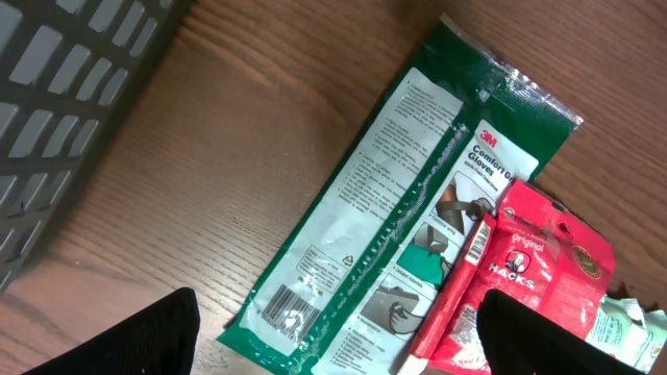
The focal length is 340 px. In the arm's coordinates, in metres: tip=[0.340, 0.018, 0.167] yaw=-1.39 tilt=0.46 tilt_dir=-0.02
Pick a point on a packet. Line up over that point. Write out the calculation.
Packet: pixel (466, 130)
Where the gripper would land: (314, 230)
Offset right in the picture ≈ 0.117 m
Offset up in the picture ≈ 0.078 m
Picture right, in the arm's axes = (cos(yaw), sin(yaw)) = (cos(-1.39), sin(-1.39)) = (0.180, -0.984)
Picture up, in the arm's axes = (-sin(yaw), cos(yaw)) = (0.984, 0.180)
Move = offset right * picture right + offset up * picture up = 0.117 * (0.180, -0.984) + 0.078 * (0.984, 0.180) = (0.098, -0.101) m
Goal = tip + move = (0.340, 0.018) + (0.098, -0.101) = (0.438, -0.083) m
Distance to move = sqrt(0.098^2 + (-0.101)^2) = 0.141 m
Already lined up (within 0.02 m)? 0.141 >= 0.02, so no
